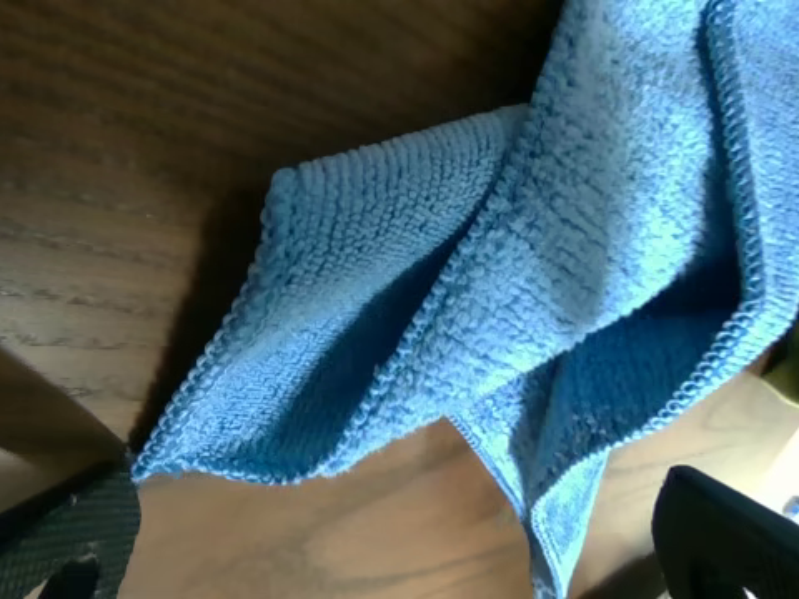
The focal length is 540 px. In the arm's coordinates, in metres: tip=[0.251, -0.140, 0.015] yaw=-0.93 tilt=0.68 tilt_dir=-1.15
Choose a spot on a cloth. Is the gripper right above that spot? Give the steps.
Cloth: pixel (528, 272)
Going straight down, the gripper lands at: (355, 459)
Error right in the image: about 0.037 m
Error up in the image: about 0.030 m
Image right, in the arm's axes = (cos(yaw), sin(yaw)) = (cos(-0.93), sin(-0.93)) = (0.598, -0.802)
Image up, in the arm's axes = (-sin(yaw), cos(yaw)) = (0.802, 0.598)
Move = error right * image right + error up * image up = 0.037 * (0.598, -0.802) + 0.030 * (0.802, 0.598) = (0.046, -0.012) m
Target = tip + move = (0.251, -0.140) + (0.046, -0.012) = (0.297, -0.152) m
Length of the move = sqrt(0.046^2 + (-0.012)^2) = 0.048 m
Lined up (within 0.02 m)? 0.048 >= 0.02, so no
